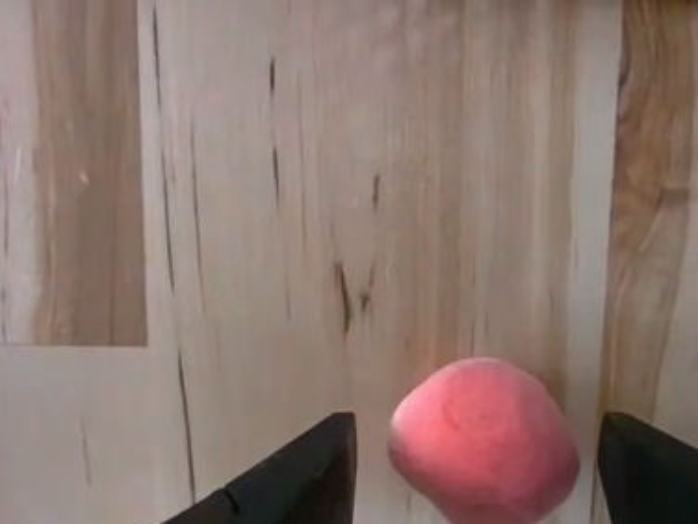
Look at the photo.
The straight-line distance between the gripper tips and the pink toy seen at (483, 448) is 8 mm.
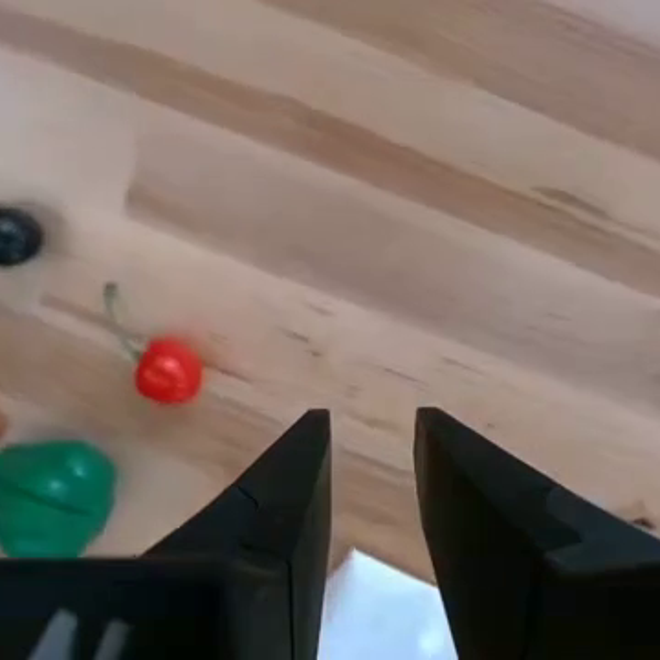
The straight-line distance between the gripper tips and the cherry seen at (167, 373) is 136 mm.
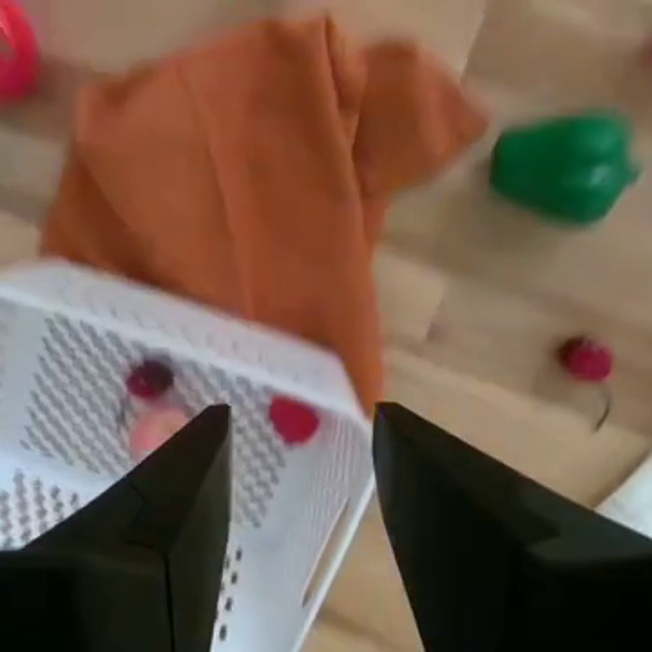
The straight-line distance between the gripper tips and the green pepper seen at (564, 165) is 188 mm.
